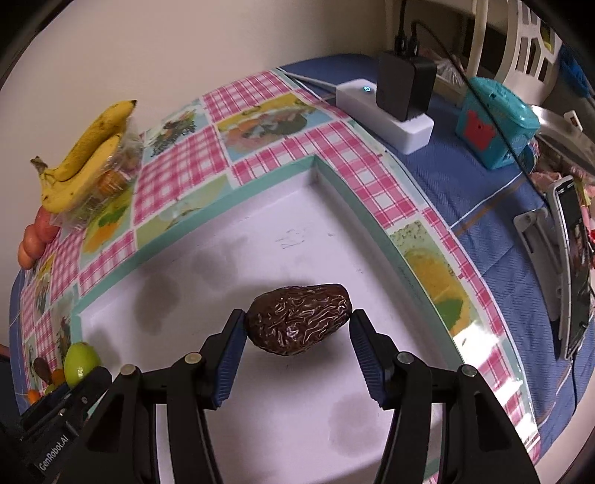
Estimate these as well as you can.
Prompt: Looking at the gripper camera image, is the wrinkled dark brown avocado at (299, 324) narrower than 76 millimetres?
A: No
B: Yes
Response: B

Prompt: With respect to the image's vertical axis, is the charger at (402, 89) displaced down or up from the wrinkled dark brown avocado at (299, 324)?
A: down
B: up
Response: B

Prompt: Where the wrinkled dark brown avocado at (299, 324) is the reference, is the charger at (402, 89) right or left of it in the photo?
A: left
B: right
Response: B

